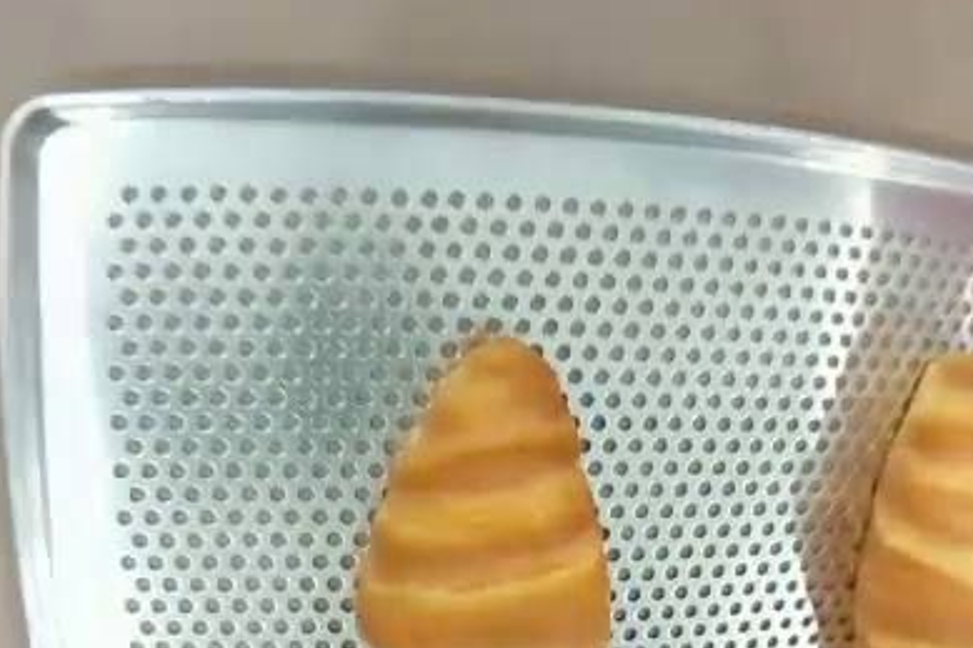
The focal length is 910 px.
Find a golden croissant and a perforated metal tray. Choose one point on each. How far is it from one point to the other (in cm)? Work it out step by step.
Golden croissant: pixel (481, 579), depth ≈ 22.4 cm
Perforated metal tray: pixel (243, 273), depth ≈ 23.6 cm
Difference across the image ≈ 10.2 cm
Depth difference = 23.6 − 22.4 = 1.2 cm
Total distance = √(difference across the image² + depth difference²) = √(10.2² + 1.2²) = 10.3 cm
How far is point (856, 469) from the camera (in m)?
0.285
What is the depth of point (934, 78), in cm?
25.9
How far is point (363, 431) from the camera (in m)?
0.253
